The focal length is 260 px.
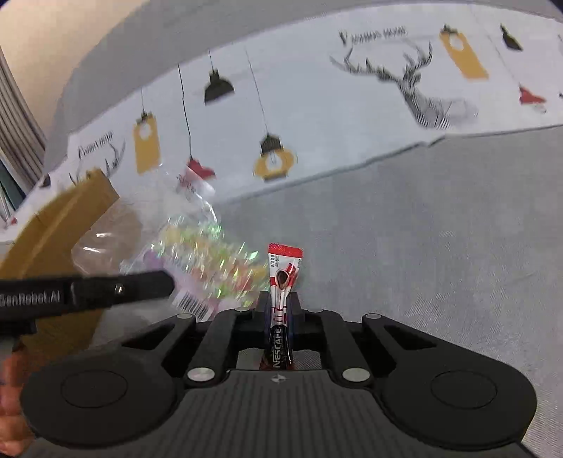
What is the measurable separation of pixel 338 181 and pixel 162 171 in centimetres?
29.8

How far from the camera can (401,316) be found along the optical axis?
16.4 cm

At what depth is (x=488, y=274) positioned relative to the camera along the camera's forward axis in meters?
0.151

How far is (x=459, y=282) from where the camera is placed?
160 mm

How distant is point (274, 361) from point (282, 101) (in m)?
0.365

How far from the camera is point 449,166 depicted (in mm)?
242

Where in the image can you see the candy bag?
(200, 246)

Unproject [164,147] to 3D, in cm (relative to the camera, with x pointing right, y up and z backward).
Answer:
(-20.5, 15.9, -41.2)

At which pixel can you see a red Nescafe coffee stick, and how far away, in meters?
[281, 282], 0.141 meters

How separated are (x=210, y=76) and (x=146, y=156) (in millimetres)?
185

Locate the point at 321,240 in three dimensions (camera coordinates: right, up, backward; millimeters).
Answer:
(38, -2, -241)

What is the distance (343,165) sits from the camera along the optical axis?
31.4cm

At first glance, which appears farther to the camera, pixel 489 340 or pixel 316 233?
pixel 316 233

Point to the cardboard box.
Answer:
(59,225)

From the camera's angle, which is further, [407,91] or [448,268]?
[407,91]

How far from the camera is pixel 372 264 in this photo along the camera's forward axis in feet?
0.663

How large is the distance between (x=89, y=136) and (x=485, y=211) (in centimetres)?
71.5

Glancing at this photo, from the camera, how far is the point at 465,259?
0.555 feet

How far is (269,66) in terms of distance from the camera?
1.217ft

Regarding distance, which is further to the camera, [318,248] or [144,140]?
[144,140]
